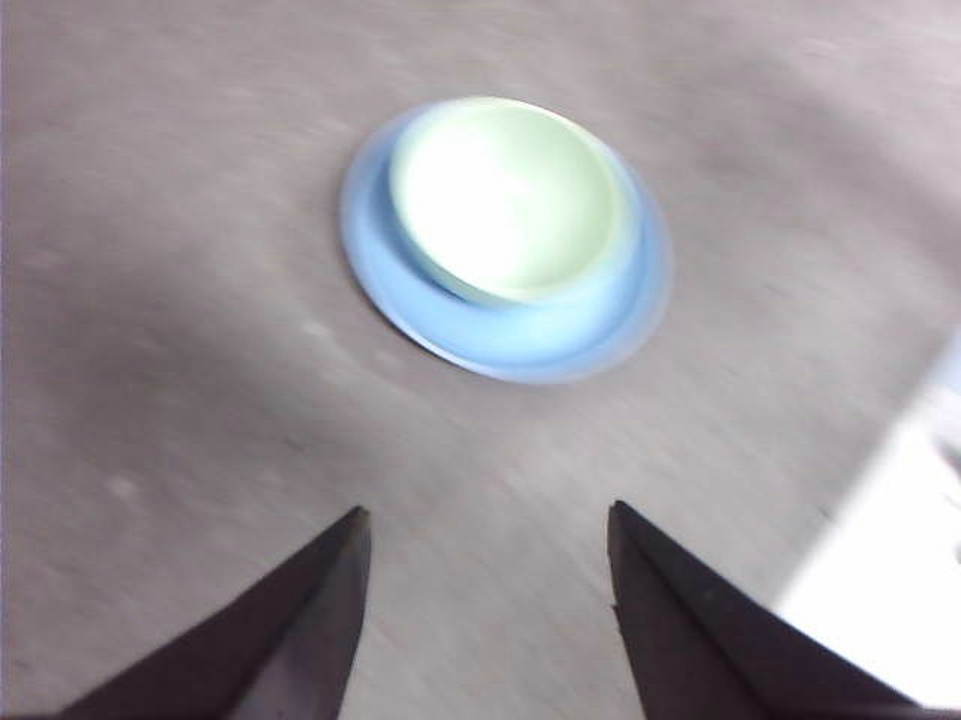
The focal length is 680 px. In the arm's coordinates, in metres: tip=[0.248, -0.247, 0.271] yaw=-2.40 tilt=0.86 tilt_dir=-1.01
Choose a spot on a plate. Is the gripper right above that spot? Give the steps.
Plate: at (496, 338)
Where the gripper would land: (390, 650)
Offset right in the picture ≈ 0.051 m
Offset up in the picture ≈ 0.176 m
Picture right, in the arm's axes = (cos(yaw), sin(yaw)) = (cos(-2.40), sin(-2.40)) = (-0.737, -0.675)
Picture up, in the arm's axes = (-sin(yaw), cos(yaw)) = (0.675, -0.737)
Move = offset right × picture right + offset up × picture up = 0.051 × (-0.737, -0.675) + 0.176 × (0.675, -0.737) = (0.081, -0.164) m
Goal = tip + move = (0.248, -0.247) + (0.081, -0.164) = (0.329, -0.411) m
Distance to move = √(0.081² + (-0.164)²) = 0.183 m
Lined up (within 0.02 m)? 0.183 ≥ 0.02, so no
